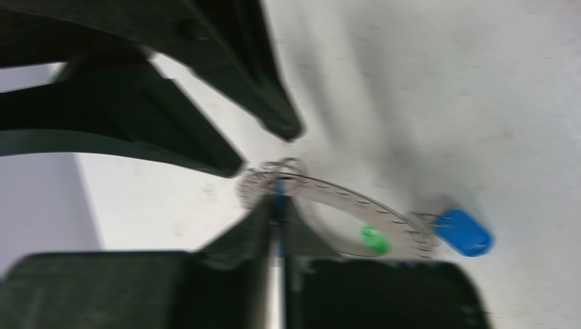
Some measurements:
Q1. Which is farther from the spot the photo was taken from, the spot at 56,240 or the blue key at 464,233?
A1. the spot at 56,240

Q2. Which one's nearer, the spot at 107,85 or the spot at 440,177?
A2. the spot at 107,85

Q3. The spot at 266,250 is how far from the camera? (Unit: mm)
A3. about 98 millimeters

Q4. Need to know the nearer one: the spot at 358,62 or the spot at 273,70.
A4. the spot at 273,70

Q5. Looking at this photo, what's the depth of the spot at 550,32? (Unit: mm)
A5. about 166 millimeters

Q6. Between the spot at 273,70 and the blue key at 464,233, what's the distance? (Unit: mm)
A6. about 164 millimeters

